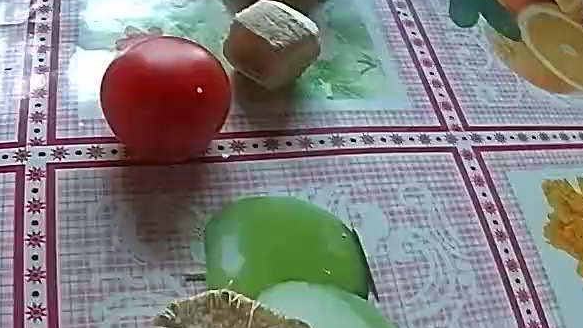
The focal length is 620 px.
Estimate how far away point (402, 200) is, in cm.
16.3
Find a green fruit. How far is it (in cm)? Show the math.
Pixel: (262, 240)
Edge pixels: (205, 247), (360, 246)
Size in the image = sqrt((360 - 205)^2 + (247 - 246)^2) = 155 px
Actual size ≈ 3.9 cm
Depth = focal length * actual size / size in the image = 620 * 3.9 / 155 = 15.6 cm
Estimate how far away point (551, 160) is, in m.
0.180
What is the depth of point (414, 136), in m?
0.177
